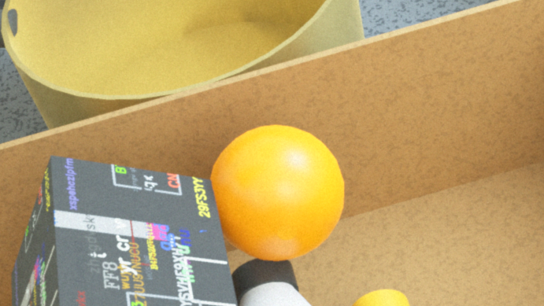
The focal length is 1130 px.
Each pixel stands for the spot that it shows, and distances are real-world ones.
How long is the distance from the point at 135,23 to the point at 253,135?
0.280m

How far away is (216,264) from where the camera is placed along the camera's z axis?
464 millimetres

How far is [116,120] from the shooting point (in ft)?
1.814

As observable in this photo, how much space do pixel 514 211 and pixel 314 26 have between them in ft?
0.487

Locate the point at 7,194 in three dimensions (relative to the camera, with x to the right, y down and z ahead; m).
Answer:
(-0.134, 0.021, 0.572)

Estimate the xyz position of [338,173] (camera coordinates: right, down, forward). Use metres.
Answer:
(0.030, 0.009, 0.503)

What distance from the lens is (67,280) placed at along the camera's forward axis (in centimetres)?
42.7

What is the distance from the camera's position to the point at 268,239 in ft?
1.610

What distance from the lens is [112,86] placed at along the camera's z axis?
754mm

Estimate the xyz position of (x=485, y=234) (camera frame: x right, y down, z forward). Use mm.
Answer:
(114, 44, 601)

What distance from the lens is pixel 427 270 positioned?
593 millimetres

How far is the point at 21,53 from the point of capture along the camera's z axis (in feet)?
2.130

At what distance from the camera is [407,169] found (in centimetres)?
61.3

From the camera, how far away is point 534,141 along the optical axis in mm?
617
